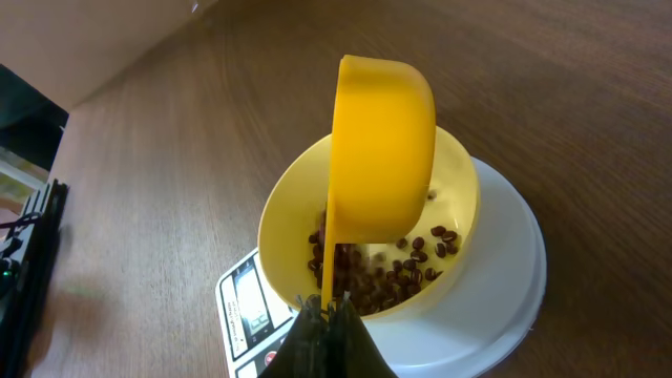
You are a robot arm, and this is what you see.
Q: Compute the depth of the surface at [253, 352] in camera coordinates. No need to be exact. Tell me briefly.
A: The depth is 23 centimeters.
Q: how far apart the surface at [300, 263] and the surface at [253, 352]
No need to be exact. Tell me briefly.
A: They're about 8 centimeters apart.
Q: How long would a straight line from the surface at [511, 256] to the surface at [667, 124] be? No need to be exact. Tell me briefly.
A: I get 15 centimeters.
Q: Please report the distance between the lens and the surface at [300, 263]. No need to be exact. Tell me briefly.
A: Estimated at 21 centimeters.
Q: What's the z-distance of the surface at [667, 124] from the camera? No need to be exact. Tell me briefly.
A: Approximately 22 centimeters.
Q: Camera-wise, the surface at [511, 256] or the surface at [435, 200], which is closer? Tell me briefly.
A: The surface at [511, 256] is closer.
Q: What's the depth to the surface at [322, 165]? No need to be exact. Tell me briefly.
A: Roughly 22 centimeters.
Q: Checking: how far is the surface at [638, 251] from my camera right now? No need to be exact. Tell me briefly.
A: Its depth is about 18 centimeters.
